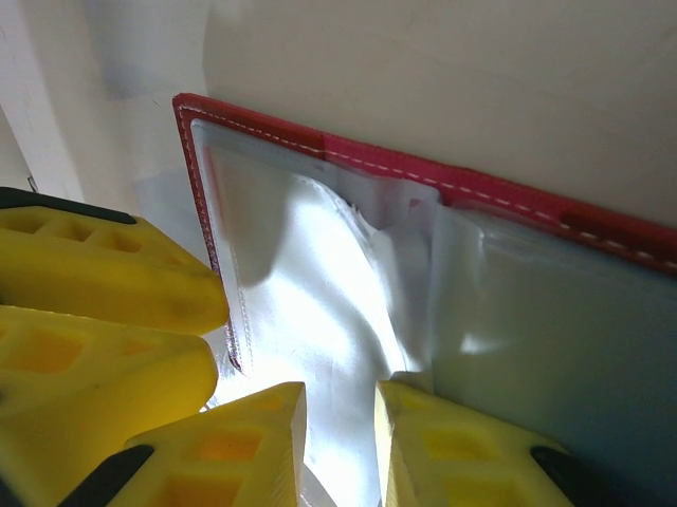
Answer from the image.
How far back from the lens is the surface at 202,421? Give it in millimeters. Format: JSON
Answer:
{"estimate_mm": 71}
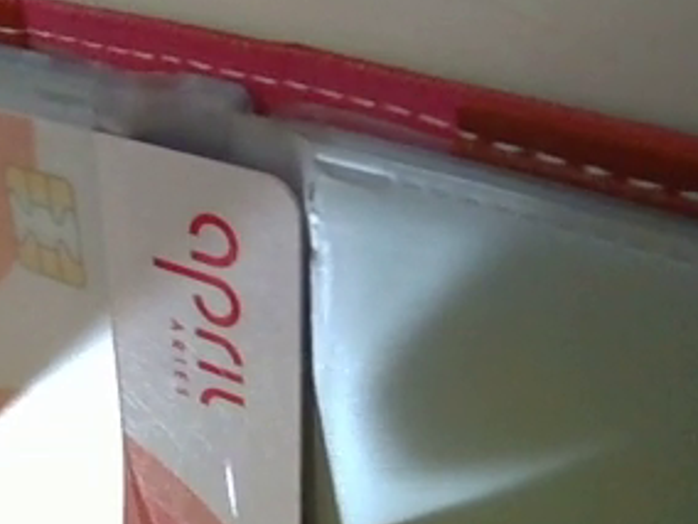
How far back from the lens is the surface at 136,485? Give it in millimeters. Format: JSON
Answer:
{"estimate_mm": 99}
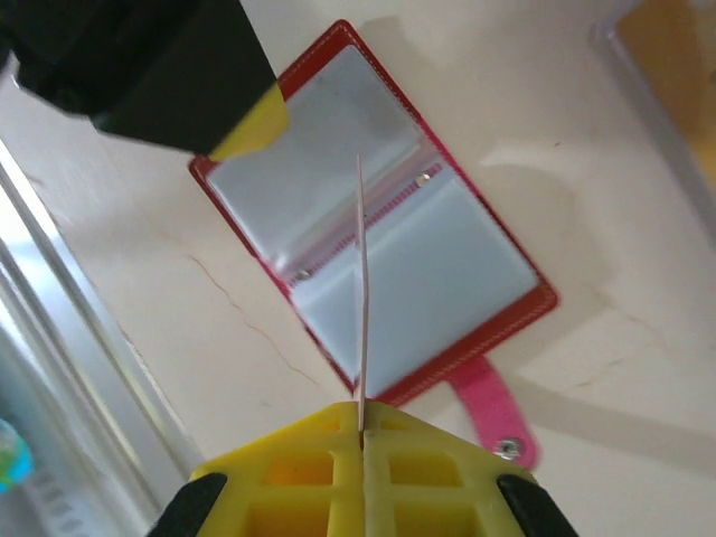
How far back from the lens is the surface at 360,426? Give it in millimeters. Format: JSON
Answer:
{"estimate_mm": 78}
